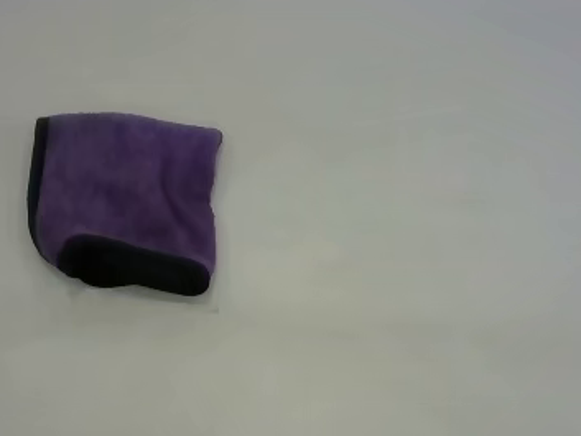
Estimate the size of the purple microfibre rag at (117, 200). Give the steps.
Actual span ≈ 10.8 cm
Edges: (28, 191), (211, 210)
Apparent span = √((211 − 28)² + (210 − 191)²) = 184 px
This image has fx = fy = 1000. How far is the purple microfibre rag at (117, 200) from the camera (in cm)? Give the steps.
Depth = focal length × actual span ÷ apparent span = 1000 × 10.8 ÷ 184 = 58.7 cm
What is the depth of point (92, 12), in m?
0.674
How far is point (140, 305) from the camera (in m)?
0.556
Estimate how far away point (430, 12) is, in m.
0.673
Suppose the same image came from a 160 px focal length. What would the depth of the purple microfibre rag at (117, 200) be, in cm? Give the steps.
Depth = focal length × actual span ÷ apparent span = 160 × 10.8 ÷ 184 = 9.4 cm
